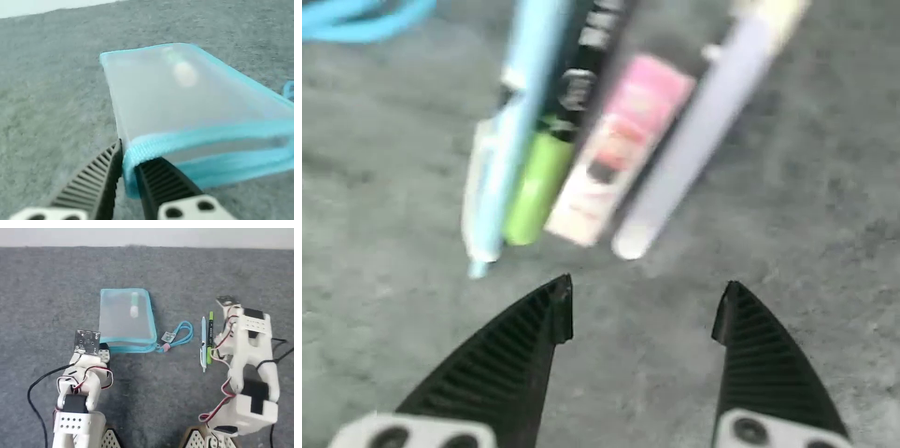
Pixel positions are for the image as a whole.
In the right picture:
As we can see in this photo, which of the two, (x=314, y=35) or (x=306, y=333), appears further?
(x=306, y=333)

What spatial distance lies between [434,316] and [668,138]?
117 mm

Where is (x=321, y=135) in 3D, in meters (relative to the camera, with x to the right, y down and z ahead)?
(-0.097, -0.030, 0.141)

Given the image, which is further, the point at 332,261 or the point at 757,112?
the point at 332,261

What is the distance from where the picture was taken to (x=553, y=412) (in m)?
0.193

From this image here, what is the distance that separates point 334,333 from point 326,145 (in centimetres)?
8.5

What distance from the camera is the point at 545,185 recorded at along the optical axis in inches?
5.34

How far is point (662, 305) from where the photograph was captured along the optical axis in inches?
6.44

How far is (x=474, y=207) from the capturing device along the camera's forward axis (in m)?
0.148

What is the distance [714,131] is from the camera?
0.125m

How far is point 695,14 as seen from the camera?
0.119m

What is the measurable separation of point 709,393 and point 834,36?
5.66 inches

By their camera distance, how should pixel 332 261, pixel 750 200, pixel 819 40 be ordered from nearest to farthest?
pixel 819 40, pixel 750 200, pixel 332 261

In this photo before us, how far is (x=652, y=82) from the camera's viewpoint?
116mm

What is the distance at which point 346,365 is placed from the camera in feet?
0.617

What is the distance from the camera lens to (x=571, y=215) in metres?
0.136

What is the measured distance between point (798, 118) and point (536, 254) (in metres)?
0.099

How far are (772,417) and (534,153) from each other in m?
0.097

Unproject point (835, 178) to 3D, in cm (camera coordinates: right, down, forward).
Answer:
(7.3, -1.5, 13.7)

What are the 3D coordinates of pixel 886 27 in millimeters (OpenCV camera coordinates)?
(77, -55, 117)

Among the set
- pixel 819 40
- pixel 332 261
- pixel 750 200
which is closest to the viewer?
pixel 819 40

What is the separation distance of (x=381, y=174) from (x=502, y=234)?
0.153ft
